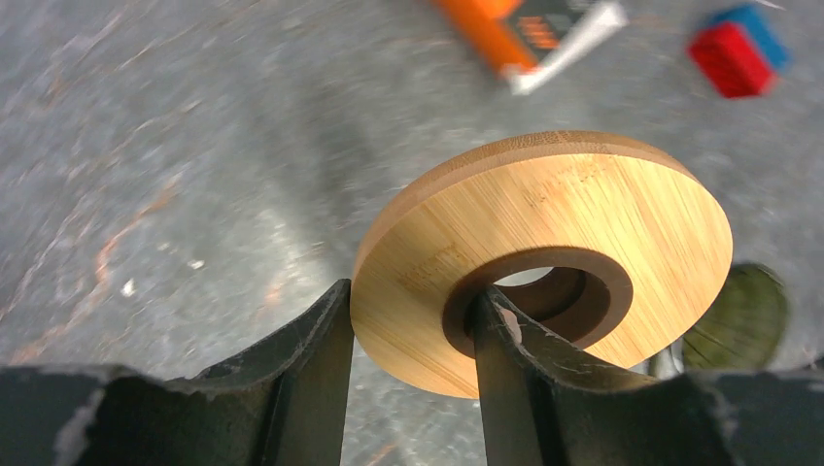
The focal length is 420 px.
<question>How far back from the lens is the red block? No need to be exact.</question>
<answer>0.33 metres</answer>
